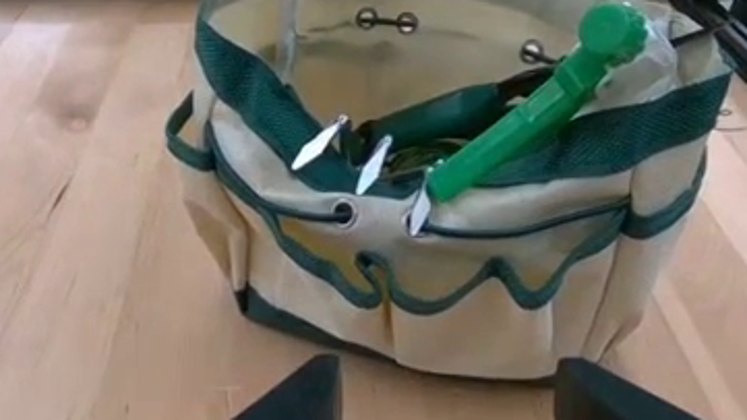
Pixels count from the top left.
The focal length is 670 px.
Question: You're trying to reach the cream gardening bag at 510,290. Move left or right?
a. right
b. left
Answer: a

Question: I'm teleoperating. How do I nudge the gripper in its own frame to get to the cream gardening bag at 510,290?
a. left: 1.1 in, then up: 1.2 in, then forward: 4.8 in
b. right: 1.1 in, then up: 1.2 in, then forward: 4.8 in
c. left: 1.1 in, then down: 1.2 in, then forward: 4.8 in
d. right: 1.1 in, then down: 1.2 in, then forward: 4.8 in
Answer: d

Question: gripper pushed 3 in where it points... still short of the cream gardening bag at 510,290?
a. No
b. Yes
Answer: b

